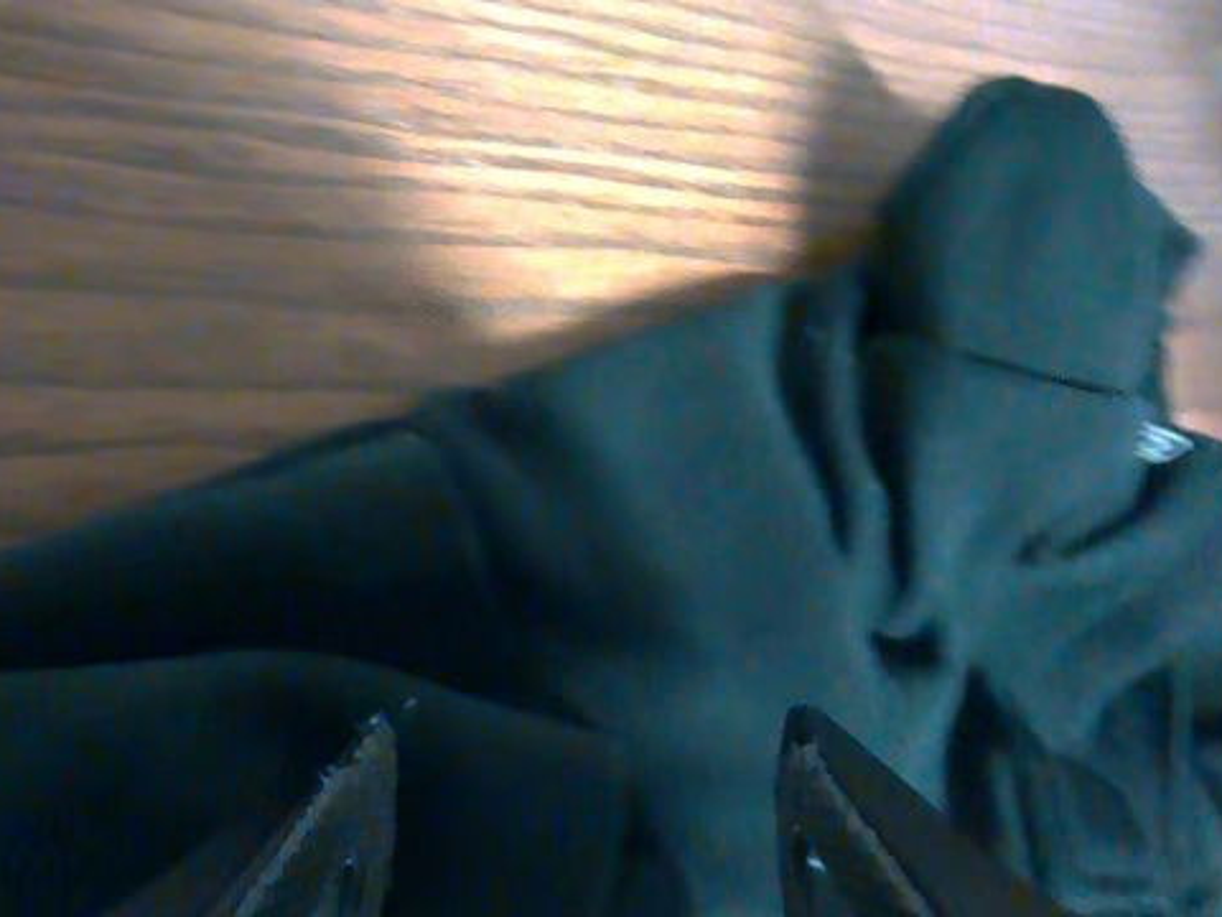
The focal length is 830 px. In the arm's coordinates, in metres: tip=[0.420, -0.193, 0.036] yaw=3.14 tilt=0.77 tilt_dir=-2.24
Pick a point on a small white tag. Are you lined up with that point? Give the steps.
Small white tag: at (1164, 444)
Spot straight below the gripper: (478, 719)
Error right in the image ≈ 0.150 m
Error up in the image ≈ 0.048 m
Image right, in the arm's axes = (cos(yaw), sin(yaw)) = (cos(3.14), sin(3.14)) = (-1.000, 0.002)
Image up, in the arm's axes = (-sin(yaw), cos(yaw)) = (-0.002, -1.000)
Move = error right · image right + error up · image up = 0.150 · (-1.000, 0.002) + 0.048 · (-0.002, -1.000) = (-0.150, -0.048) m
Goal = tip + move = (0.420, -0.193) + (-0.150, -0.048) = (0.270, -0.241) m
Distance to move = √((-0.150)² + (-0.048)²) = 0.157 m
Lined up (within 0.02 m)? 0.157 ≥ 0.02, so no
